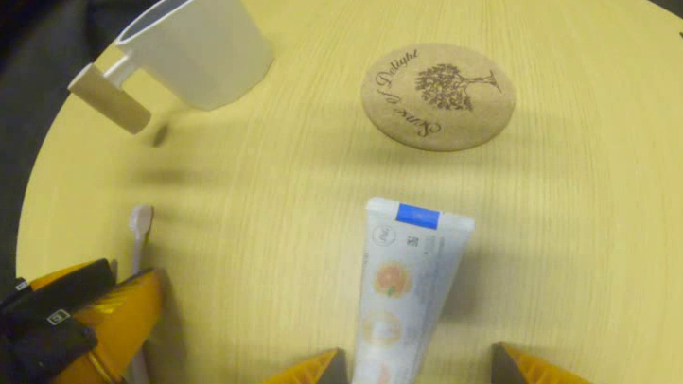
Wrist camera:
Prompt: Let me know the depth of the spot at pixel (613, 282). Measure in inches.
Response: I'd say 4.0in.

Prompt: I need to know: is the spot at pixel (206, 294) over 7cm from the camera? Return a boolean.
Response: True

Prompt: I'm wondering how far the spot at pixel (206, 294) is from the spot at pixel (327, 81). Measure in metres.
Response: Approximately 0.158m.

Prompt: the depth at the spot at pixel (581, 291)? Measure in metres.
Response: About 0.106m from the camera.

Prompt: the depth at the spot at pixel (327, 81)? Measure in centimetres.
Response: Close to 17.8cm.

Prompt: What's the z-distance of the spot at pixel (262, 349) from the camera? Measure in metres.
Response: It's 0.139m away.

